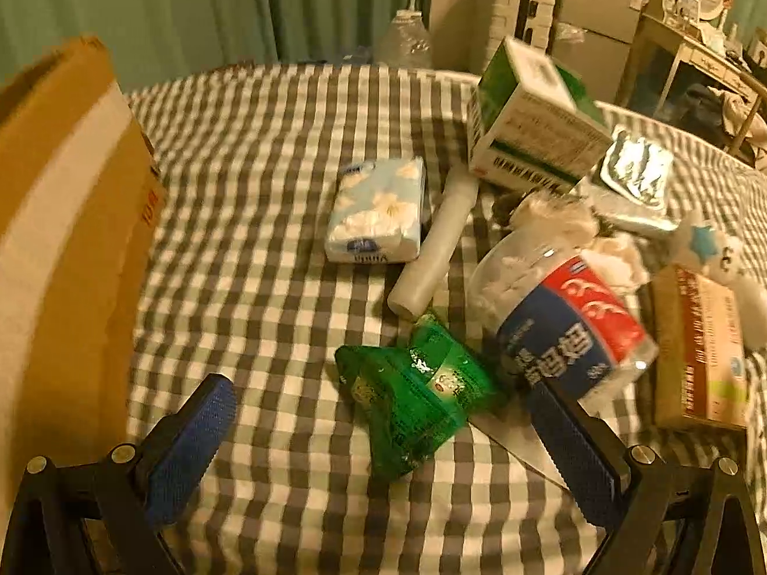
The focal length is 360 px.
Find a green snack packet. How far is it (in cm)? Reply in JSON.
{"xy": [416, 393], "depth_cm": 13.8}
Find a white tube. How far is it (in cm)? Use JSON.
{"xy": [413, 291], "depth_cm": 18.0}
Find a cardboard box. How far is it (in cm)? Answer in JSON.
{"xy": [536, 131], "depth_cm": 18.4}
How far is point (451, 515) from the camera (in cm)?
12.6
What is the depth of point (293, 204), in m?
0.226
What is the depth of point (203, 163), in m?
0.244
